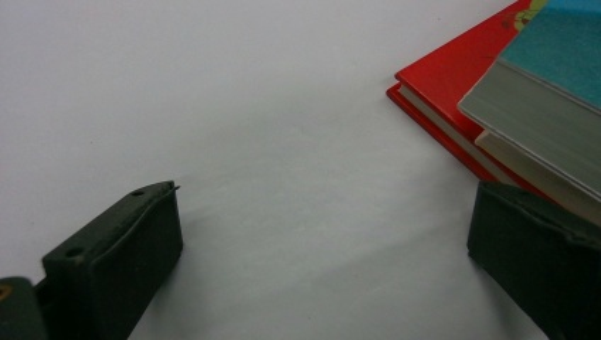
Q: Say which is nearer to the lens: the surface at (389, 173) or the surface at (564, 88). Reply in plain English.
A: The surface at (564, 88) is in front.
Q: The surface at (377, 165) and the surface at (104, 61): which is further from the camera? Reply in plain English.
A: The surface at (104, 61) is the more distant one.
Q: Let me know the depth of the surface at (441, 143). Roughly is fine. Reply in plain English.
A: 115 mm, roughly.
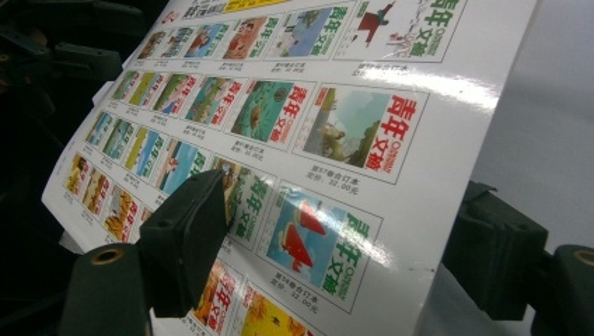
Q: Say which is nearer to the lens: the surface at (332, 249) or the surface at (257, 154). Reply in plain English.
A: The surface at (332, 249) is in front.
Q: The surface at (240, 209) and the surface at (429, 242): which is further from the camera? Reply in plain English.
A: The surface at (240, 209) is the more distant one.
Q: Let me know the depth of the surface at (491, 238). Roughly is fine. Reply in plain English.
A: 66 mm, roughly.
